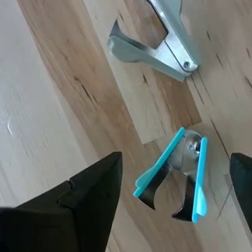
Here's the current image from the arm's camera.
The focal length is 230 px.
Q: Find the depth of the blue-handled stapler remover @ (190,155).
1: 88 mm 2: 142 mm
A: 2
Q: how far is the silver stapler remover @ (173,53) away from the gripper tips
1: 32 mm 2: 69 mm
A: 2
Q: In the photo, does the blue-handled stapler remover @ (190,155) appear to the left of the hand?
1: No 2: Yes
A: 1
